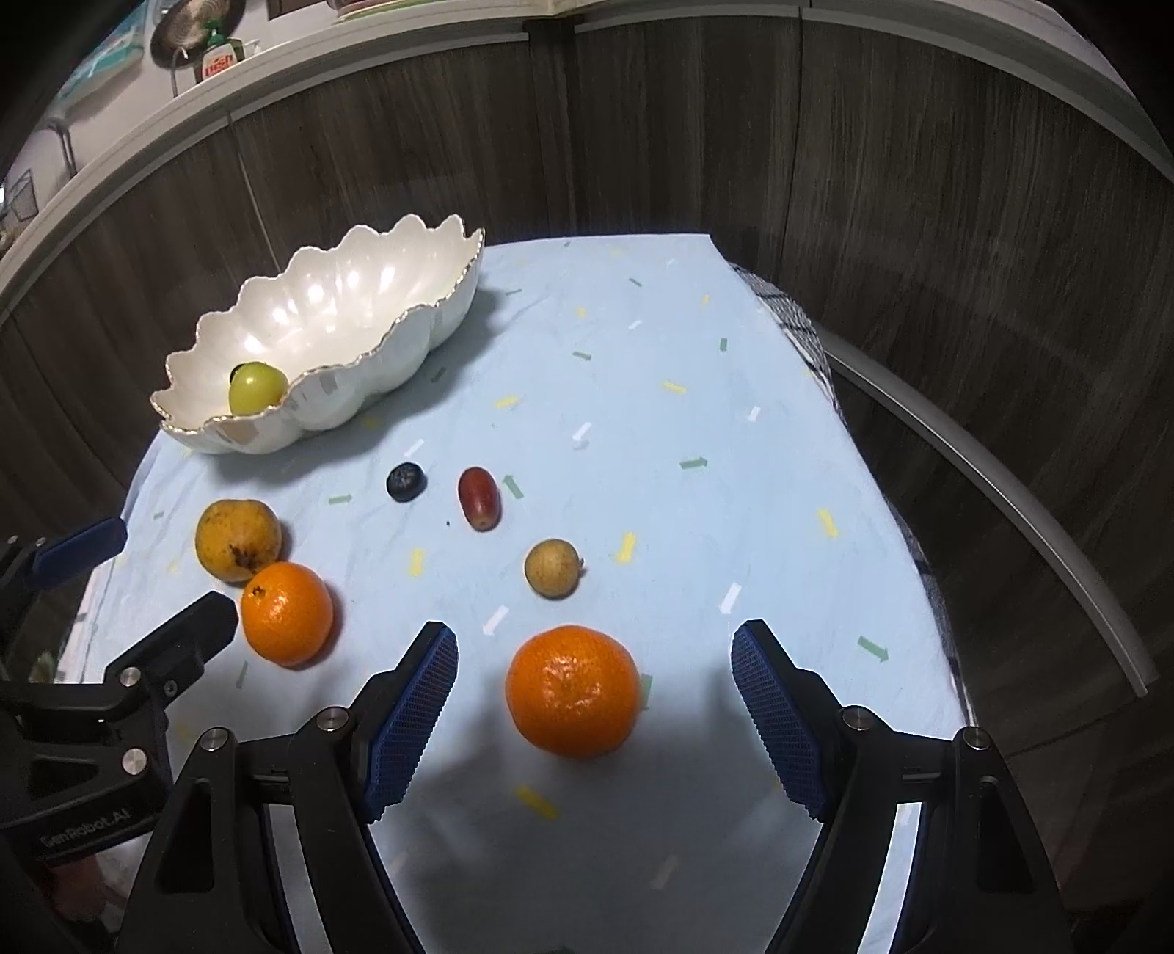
> For a narrow frame that holds only half the photo, left or right, which half should go in so the part of the white scalloped bowl at 352,319 is included?
left
> To centre the white scalloped bowl at 352,319 in view, should the wrist camera pan right or left?
left
